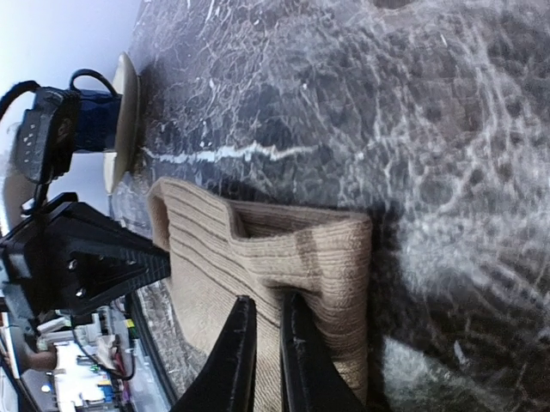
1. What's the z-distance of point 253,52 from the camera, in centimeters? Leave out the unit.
11.5
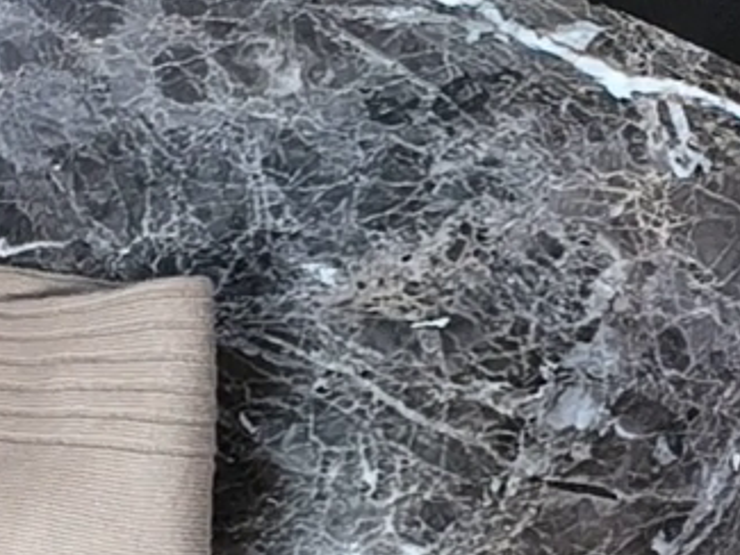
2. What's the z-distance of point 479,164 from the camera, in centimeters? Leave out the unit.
18.9
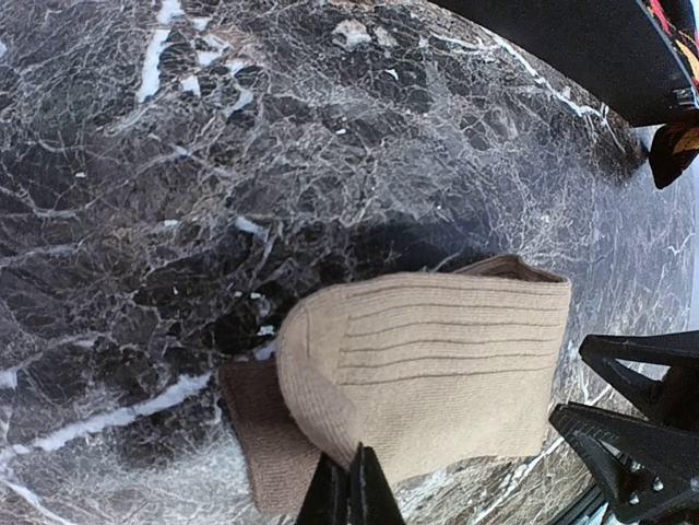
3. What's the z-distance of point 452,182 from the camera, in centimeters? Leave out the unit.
14.9
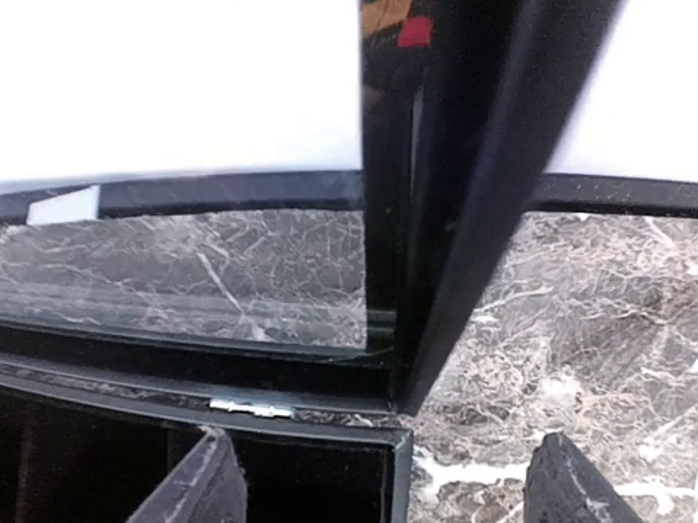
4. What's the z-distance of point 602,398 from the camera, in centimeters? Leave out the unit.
23.5
